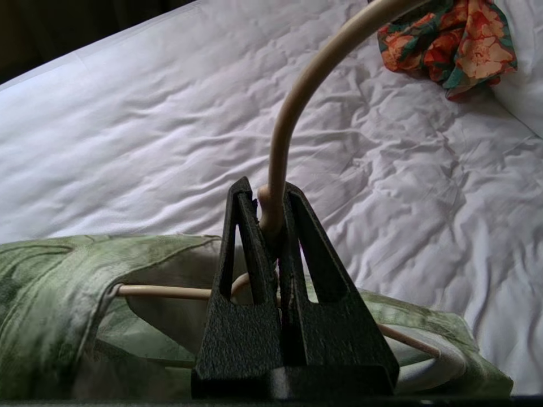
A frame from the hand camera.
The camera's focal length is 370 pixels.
- Where along the depth axis is pixel (16, 18), counting from the camera, in centimeters? Just the number.
= 117.4
- Where along the depth axis is pixel (354, 249), counting from the camera, in centimeters? Just the number.
= 59.9
- Where along the depth axis is pixel (536, 389), counting from the camera, in centimeters? Just the number.
= 54.1
- Where along the depth axis is pixel (233, 142), counting from the camera, in centimeters? Just the number.
= 65.2
- Where along the depth axis is pixel (173, 202), counting from the camera, in centimeters? Just the number.
= 58.2
